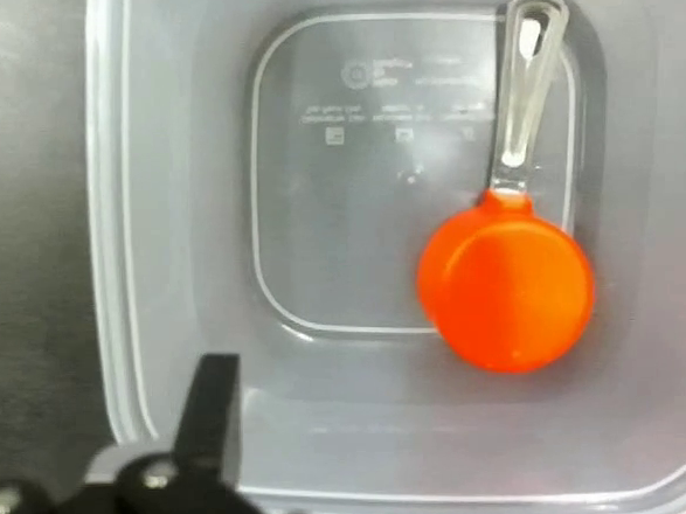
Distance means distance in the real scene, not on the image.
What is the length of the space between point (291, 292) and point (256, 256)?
1.8 cm

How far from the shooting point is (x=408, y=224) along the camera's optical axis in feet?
1.008

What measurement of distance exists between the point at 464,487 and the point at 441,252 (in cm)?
7.7

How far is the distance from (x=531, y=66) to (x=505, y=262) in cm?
7.3

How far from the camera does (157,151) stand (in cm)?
23.8

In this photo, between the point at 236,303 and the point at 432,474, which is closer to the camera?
the point at 432,474

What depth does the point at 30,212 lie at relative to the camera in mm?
307

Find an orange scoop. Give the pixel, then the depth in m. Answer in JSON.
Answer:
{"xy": [505, 283], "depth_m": 0.271}

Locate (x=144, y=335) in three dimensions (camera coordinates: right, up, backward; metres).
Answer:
(-0.055, -0.022, -0.236)

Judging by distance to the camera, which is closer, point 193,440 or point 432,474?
point 193,440

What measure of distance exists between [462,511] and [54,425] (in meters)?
0.164

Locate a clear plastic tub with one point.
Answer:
(376,224)

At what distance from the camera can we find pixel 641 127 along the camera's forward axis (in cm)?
28.8

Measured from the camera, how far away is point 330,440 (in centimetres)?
29.1

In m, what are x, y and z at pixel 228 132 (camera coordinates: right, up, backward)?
(-0.040, 0.044, -0.302)

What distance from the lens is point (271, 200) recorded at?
306mm

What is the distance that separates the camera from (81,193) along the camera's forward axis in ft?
1.002

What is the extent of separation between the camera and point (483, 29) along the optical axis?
296 mm

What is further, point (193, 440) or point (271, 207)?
point (271, 207)
